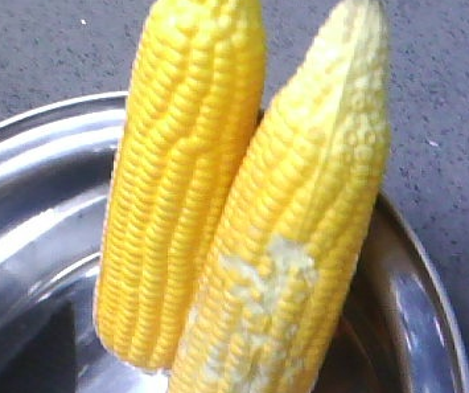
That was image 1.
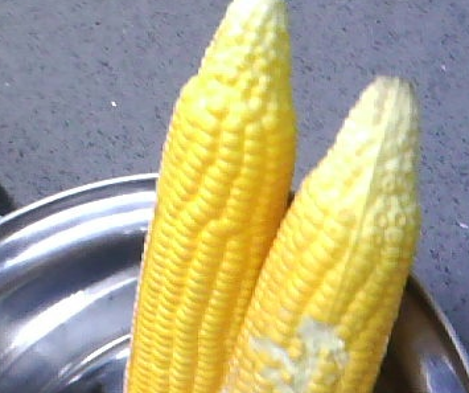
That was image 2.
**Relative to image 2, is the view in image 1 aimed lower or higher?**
lower

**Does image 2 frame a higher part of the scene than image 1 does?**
yes

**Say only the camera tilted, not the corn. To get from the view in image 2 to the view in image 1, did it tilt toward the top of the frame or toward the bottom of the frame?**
toward the bottom of the frame

